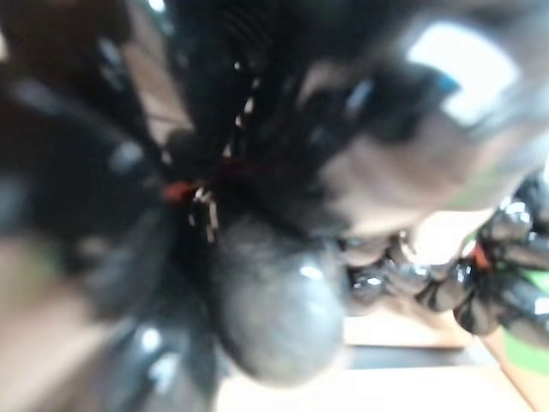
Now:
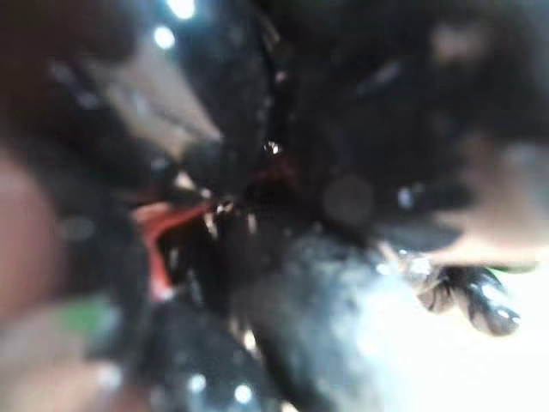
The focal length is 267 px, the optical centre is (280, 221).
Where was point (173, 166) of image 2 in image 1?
on the gripper
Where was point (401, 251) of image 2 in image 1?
moved
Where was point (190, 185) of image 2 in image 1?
on the gripper
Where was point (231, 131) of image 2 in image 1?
on the gripper
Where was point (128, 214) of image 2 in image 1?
on the gripper
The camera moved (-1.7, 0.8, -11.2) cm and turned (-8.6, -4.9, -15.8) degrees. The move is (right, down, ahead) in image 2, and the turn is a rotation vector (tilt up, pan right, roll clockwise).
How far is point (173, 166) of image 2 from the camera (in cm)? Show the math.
In image 1: it moves with the camera, so can't triangulate
Estimated depth ≈ 6.2 cm
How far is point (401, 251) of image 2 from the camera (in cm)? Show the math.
In image 1: it moved, so can't triangulate
Estimated depth ≈ 6.6 cm
